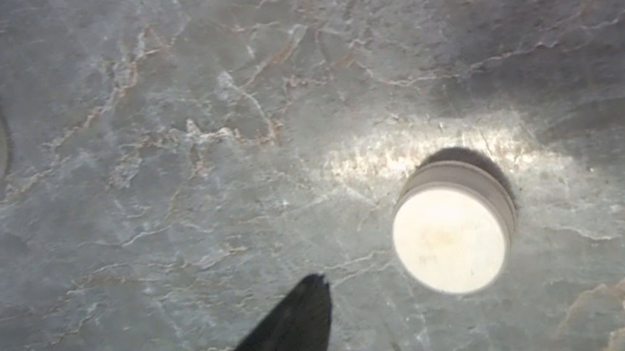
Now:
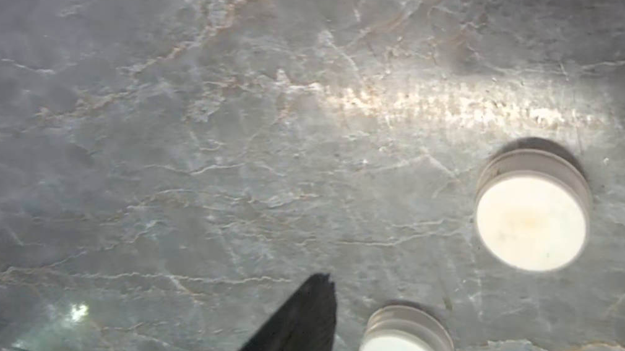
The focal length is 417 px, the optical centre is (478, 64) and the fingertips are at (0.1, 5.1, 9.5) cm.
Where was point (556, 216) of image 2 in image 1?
[471, 228]
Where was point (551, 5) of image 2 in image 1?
[428, 8]
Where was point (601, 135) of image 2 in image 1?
[506, 133]
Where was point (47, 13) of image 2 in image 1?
out of view
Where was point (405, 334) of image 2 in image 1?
out of view
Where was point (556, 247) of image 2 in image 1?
[478, 262]
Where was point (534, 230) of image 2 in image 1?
[453, 247]
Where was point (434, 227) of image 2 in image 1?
[365, 263]
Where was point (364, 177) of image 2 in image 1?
[288, 220]
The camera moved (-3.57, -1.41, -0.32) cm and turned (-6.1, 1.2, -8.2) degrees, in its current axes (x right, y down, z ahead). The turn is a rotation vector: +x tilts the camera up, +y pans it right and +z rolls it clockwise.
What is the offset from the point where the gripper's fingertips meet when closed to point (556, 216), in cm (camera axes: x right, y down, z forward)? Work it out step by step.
Same point in image 1: (471, 228)
Lens distortion: small
Corrected for the turn = (471, 228) rotated by (6.1, -1.2, 8.2) degrees = (443, 176)
Parallax in x = 443 - 556 = -113 px
Pixels from centre = 443 - 478 = -35 px
Depth = (focal length * move right - pixels from centre * move ahead) / parallax = (417 * (-3.57) - (-35) * (-0.32)) / (-113) = (-1488.69 - 11.2) / (-113) = -1499.89 / (-113) = 13.3 cm
Right of the camera: about 2.5 cm
Down from the camera: about 4.5 cm
Offset = (right, down, depth) - fingertips = (2.5, 4.5, 13.3) - (0.1, 5.1, 9.5) = (2.4, -0.6, 3.8) cm
Between the fingers? no
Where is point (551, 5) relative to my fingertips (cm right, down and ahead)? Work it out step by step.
Same point in image 1: (428, 8)
Lens distortion: small
Corrected for the turn = (428, 8) rotated by (6.1, -1.2, 8.2) degrees = (430, -46)
Parallax in x = 430 - 551 = -121 px
Pixels from centre = 430 - 478 = -48 px
Depth = (focal length * move right - pixels from centre * move ahead) / parallax = (417 * (-3.57) - (-48) * (-0.32)) / (-121) = (-1488.69 - 15.36) / (-121) = -1504.05 / (-121) = 12.4 cm
Right of the camera: about 2.2 cm
Down from the camera: about -1.6 cm
Offset = (right, down, depth) - fingertips = (2.2, -1.6, 12.4) - (0.1, 5.1, 9.5) = (2.1, -6.7, 2.9) cm
Between the fingers? no
